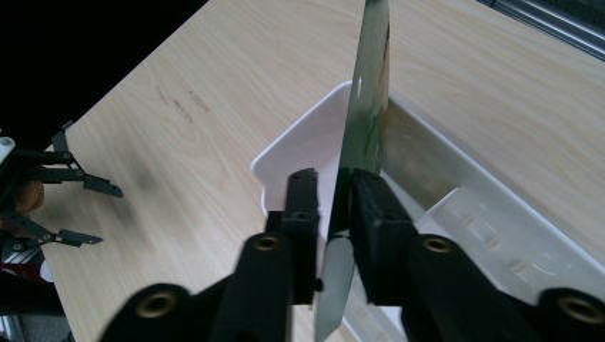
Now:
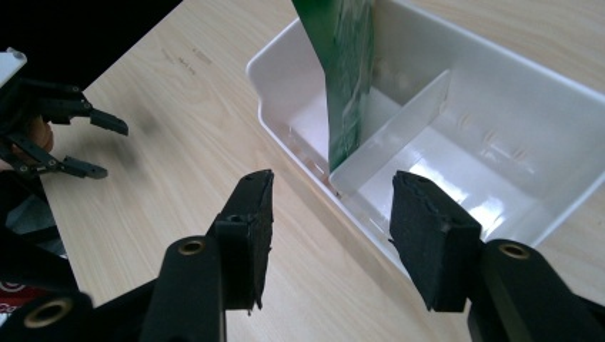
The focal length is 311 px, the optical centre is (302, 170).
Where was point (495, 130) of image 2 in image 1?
[501, 238]
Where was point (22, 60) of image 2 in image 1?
[10, 145]
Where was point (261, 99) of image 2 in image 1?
[265, 188]
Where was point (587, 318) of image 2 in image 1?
on the gripper
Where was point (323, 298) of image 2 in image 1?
out of view
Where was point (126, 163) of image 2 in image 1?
[122, 217]
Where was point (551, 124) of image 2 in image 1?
[559, 264]
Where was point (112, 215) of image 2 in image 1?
[110, 274]
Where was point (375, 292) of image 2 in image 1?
out of view
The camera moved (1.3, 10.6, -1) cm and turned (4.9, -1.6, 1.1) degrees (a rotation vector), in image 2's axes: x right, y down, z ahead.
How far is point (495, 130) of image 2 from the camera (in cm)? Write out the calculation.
In image 1: (501, 238)
Lens distortion: small
With the camera's turn undone = (501, 238) rotated by (-4.9, 1.6, -1.1) degrees = (520, 264)
Shift in y = 264 - 130 = 134 px
Pixels from centre = 264 - 170 = 94 px
Depth = (focal length · move down - pixels from centre · move ahead) / shift = (311 · 10.6 - 94 · (-1)) / 134 = (3296.6 - (-94)) / 134 = 3390.6 / 134 = 25.3 cm
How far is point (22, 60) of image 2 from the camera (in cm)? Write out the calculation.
In image 1: (10, 145)
Lens distortion: small
With the camera's turn undone = (10, 145) rotated by (-4.9, 1.6, -1.1) degrees = (26, 177)
Shift in y = 177 - 60 = 117 px
Pixels from centre = 177 - 170 = 7 px
Depth = (focal length · move down - pixels from centre · move ahead) / shift = (311 · 10.6 - 7 · (-1)) / 117 = (3296.6 - (-7)) / 117 = 3303.6 / 117 = 28.2 cm
